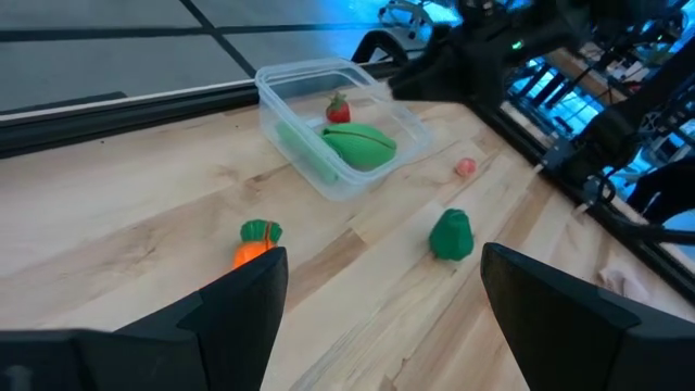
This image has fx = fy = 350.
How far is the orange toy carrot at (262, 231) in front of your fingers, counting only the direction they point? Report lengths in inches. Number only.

6.4

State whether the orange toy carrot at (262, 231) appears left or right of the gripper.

left

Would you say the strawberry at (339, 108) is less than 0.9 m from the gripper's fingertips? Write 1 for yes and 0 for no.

1

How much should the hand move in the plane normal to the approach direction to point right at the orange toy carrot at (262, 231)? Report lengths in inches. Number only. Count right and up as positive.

[-3.3, -2.7]

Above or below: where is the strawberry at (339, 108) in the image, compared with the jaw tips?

above

